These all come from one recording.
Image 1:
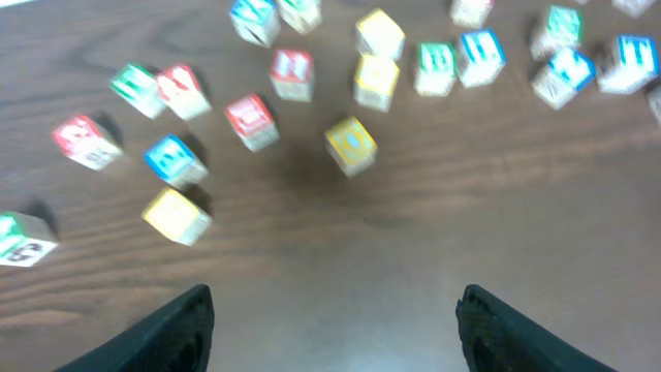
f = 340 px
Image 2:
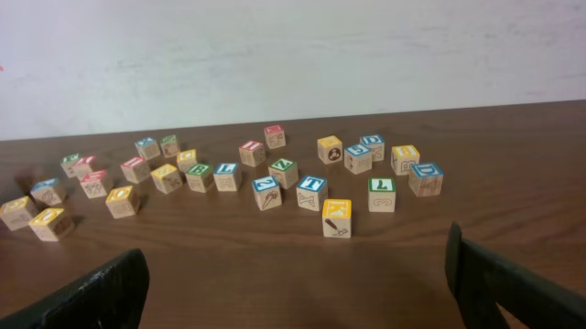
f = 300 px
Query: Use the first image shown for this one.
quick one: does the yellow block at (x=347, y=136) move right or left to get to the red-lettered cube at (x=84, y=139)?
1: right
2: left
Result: 2: left
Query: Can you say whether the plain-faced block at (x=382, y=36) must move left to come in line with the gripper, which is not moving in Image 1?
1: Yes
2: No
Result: 1: Yes
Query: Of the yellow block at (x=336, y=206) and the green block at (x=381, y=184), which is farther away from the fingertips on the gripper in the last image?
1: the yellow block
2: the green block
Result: 2: the green block
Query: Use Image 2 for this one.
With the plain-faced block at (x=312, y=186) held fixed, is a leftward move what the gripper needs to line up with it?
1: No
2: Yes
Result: 1: No
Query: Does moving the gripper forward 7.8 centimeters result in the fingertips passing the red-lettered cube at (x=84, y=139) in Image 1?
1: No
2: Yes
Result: 1: No
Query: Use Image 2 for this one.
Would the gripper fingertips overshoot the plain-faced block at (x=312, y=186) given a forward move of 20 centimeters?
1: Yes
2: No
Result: 2: No
